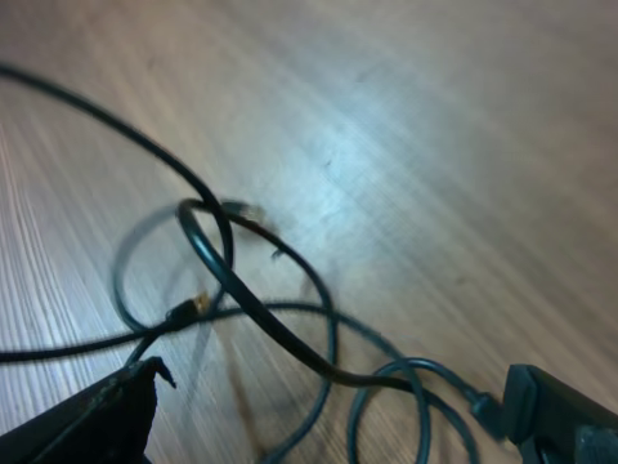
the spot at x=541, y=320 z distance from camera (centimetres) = 22.1
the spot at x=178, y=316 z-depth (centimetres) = 29.8
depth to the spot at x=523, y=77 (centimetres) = 27.0
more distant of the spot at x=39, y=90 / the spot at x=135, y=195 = spot at x=39, y=90
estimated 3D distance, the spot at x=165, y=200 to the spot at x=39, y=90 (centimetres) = 22.4
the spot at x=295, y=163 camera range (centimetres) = 30.8
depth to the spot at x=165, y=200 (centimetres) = 33.7
